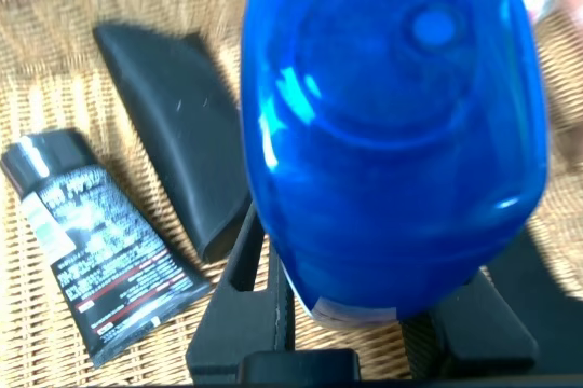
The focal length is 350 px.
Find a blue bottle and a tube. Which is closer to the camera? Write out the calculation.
Blue bottle: at (394, 162), depth ≈ 5.1 cm
Tube: at (97, 241), depth ≈ 19.7 cm
Comparison: 5.1 < 19.7
Answer: blue bottle
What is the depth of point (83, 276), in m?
0.196
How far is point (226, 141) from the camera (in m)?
0.219
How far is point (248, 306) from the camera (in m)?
0.078
